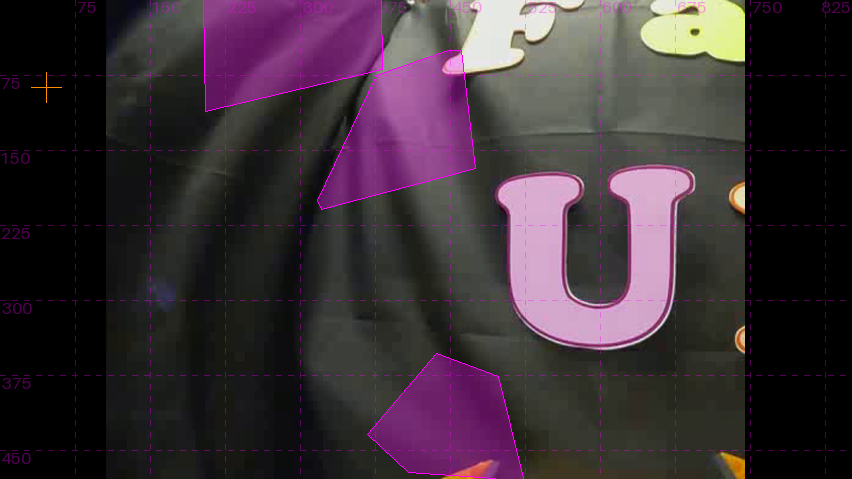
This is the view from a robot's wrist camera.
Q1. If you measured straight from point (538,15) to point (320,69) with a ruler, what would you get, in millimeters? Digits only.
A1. 489

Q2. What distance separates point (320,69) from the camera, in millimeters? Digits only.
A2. 736

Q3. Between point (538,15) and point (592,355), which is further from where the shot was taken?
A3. point (538,15)

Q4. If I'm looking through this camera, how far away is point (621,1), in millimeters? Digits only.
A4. 666

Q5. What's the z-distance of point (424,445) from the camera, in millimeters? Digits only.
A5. 637

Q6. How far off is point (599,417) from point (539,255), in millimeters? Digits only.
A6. 314

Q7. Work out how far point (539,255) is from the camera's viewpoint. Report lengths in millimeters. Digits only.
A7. 607

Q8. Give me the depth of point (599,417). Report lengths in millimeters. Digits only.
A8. 510

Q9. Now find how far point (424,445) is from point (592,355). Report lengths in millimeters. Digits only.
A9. 367

